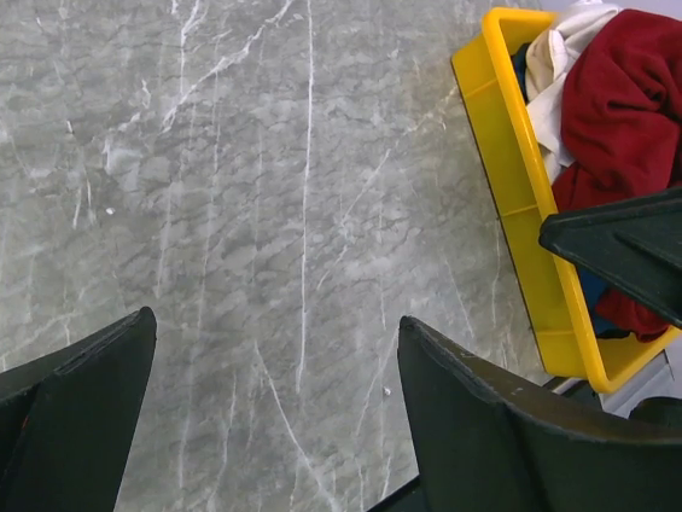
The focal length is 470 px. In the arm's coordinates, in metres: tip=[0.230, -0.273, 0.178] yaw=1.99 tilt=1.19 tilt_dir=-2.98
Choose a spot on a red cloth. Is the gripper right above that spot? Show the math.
Red cloth: at (622, 99)
Going straight down, the gripper lands at: (140, 350)
Offset right in the image ≈ 0.343 m
Offset up in the image ≈ 0.216 m
Image right, in the arm's axes = (cos(yaw), sin(yaw)) = (cos(1.99), sin(1.99)) = (-0.407, 0.913)
Image up, in the arm's axes = (-sin(yaw), cos(yaw)) = (-0.913, -0.407)
Move = offset right × image right + offset up × image up = 0.343 × (-0.407, 0.913) + 0.216 × (-0.913, -0.407) = (-0.337, 0.225) m
New position = tip + move = (0.230, -0.273) + (-0.337, 0.225) = (-0.107, -0.048) m
Distance to move = √((-0.337)² + 0.225²) = 0.405 m
Lined up (within 0.02 m)? 0.405 ≥ 0.02, so no
